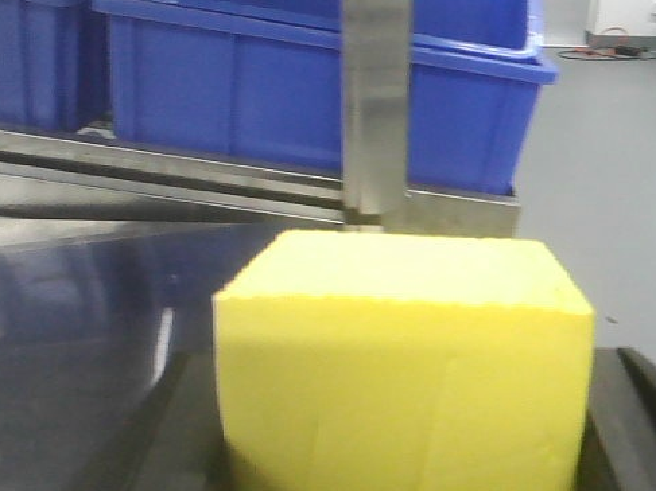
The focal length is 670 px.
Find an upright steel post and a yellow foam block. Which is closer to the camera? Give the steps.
Upright steel post: pixel (377, 62), depth: about 62.2 cm
Yellow foam block: pixel (403, 397), depth: about 8.6 cm
Compare the depths: 8.6 < 62.2
Answer: yellow foam block
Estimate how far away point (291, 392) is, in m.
0.09
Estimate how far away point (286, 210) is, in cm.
69.5
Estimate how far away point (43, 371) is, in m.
0.45
